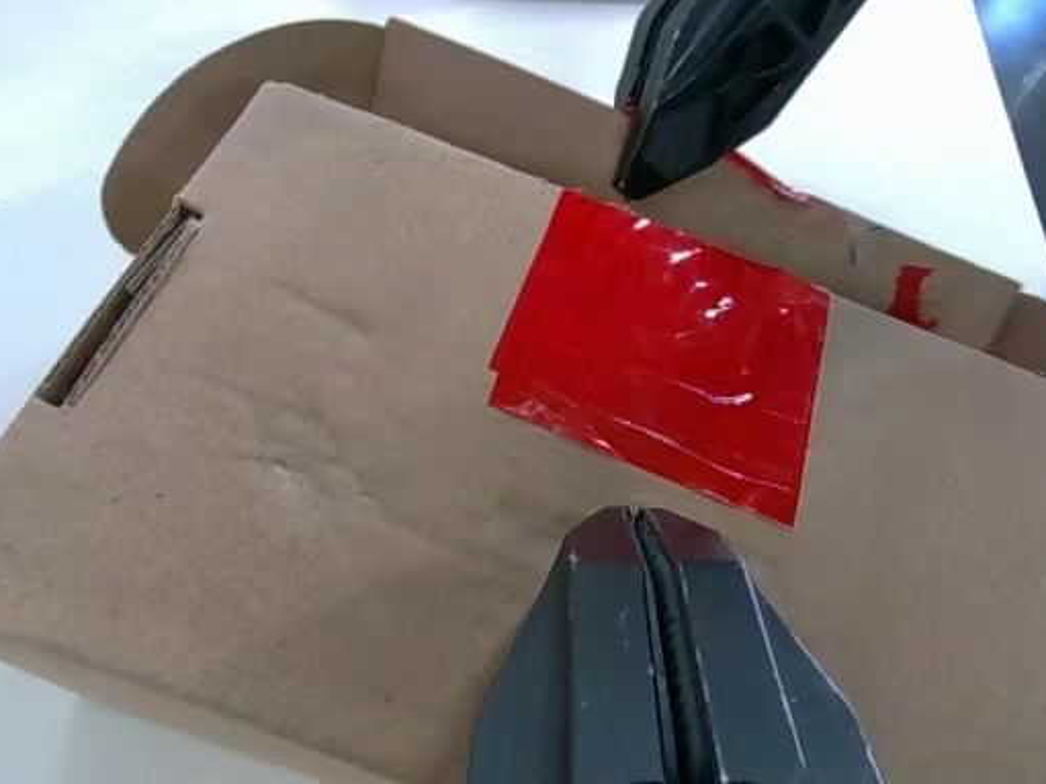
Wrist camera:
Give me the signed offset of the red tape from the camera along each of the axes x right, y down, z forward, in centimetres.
(1.1, -1.9, 12.0)

